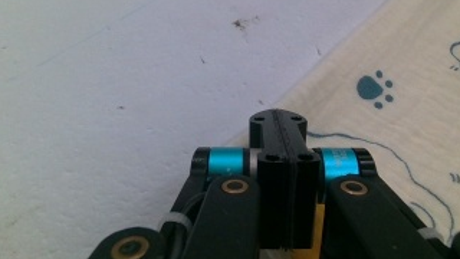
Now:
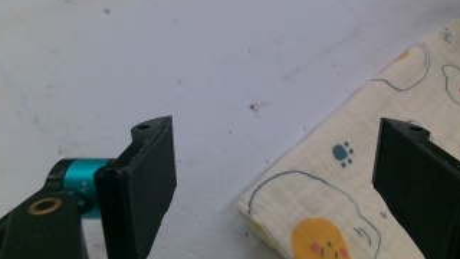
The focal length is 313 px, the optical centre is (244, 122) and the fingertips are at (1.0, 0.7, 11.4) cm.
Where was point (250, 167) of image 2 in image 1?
[235, 111]
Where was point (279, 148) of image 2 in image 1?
[280, 81]
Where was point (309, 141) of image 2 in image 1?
[325, 71]
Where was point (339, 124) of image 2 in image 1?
[371, 43]
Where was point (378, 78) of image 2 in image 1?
out of view
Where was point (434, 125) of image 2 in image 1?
out of view
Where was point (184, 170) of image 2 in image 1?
[128, 120]
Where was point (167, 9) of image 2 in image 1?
out of view
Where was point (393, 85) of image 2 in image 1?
out of view
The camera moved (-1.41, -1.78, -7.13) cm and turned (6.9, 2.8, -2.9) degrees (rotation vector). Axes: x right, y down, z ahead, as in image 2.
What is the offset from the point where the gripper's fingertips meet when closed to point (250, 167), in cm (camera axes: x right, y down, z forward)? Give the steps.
Same point in image 1: (235, 111)
Lens distortion: small
Without the rotation = (235, 111) rotated by (-6.9, -2.8, 2.9) degrees = (219, 148)
Shift in x = 219 - 250 = -31 px
Pixels from centre = 219 - 244 = -25 px
Depth = (focal length × move right - pixels from centre × move ahead) / shift = (313 × (-1.41) - (-25) × (-7.13)) / (-31) = (-441.33 - 178.25) / (-31) = -619.58 / (-31) = 20.0 cm
Right of the camera = (x - centre x) × depth / focal length = (250 - 244) × 20.0 / 313 = 0.4 cm
Down from the camera = (y - centre y) × depth / focal length = (167 - 122) × 20.0 / 313 = 2.9 cm
From the fingertips = (right, down, depth) - fingertips = (0.4, 2.9, 20.0) - (1.0, 0.7, 11.4) = (-0.6, 2.2, 8.6) cm
Between the fingers? no
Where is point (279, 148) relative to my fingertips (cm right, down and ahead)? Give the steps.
Same point in image 1: (280, 81)
Lens distortion: small
Without the rotation = (280, 81) rotated by (-6.9, -2.8, 2.9) degrees = (265, 120)
Shift in y = 120 - 148 = -28 px
Pixels from centre = 120 - 122 = -2 px
Depth = (focal length × move down - pixels from centre × move ahead) / shift = (313 × (-1.78) - (-2) × (-7.13)) / (-28) = (-557.14 - 14.26) / (-28) = -571.4 / (-28) = 20.4 cm
Right of the camera = (x - centre x) × depth / focal length = (279 - 244) × 20.4 / 313 = 2.3 cm
Down from the camera = (y - centre y) × depth / focal length = (148 - 122) × 20.4 / 313 = 1.7 cm
From the fingertips = (right, down, depth) - fingertips = (2.3, 1.7, 20.4) - (1.0, 0.7, 11.4) = (1.3, 1.0, 9.0) cm
Between the fingers? no
